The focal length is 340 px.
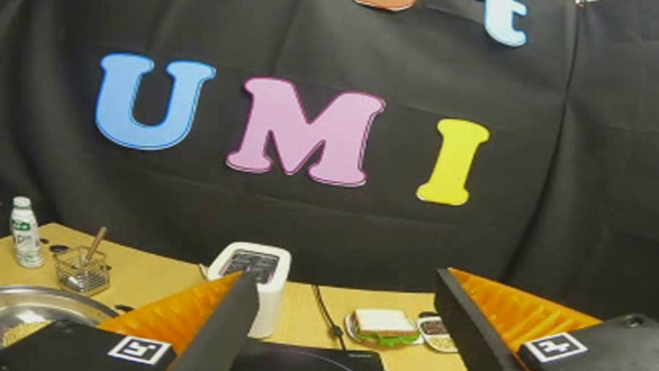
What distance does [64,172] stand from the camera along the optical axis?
0.798 m

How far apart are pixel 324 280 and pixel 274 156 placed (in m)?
0.402

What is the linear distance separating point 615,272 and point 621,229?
0.468 ft

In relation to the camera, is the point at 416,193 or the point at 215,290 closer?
the point at 215,290

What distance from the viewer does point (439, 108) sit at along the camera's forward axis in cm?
84.1

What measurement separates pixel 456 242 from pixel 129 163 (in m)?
0.962

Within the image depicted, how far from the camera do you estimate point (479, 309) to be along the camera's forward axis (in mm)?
104

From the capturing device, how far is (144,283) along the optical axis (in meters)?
0.648

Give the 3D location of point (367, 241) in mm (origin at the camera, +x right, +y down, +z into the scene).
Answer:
(99, 169, 895)

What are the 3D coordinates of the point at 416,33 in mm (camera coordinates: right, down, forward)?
(230, -457, 801)

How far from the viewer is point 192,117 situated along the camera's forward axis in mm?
825

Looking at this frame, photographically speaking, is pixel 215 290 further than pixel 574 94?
No

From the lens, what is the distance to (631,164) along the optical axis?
654mm

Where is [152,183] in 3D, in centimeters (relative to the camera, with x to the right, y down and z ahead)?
(-49.3, 0.4, 85.2)

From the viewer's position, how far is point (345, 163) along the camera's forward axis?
0.850 metres

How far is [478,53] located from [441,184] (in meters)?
0.437

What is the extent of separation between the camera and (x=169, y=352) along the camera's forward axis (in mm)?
74

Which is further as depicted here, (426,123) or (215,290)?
(426,123)

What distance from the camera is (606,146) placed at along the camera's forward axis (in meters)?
0.741

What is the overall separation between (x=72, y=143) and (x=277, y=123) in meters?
0.657

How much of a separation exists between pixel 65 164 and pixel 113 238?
11.96 inches
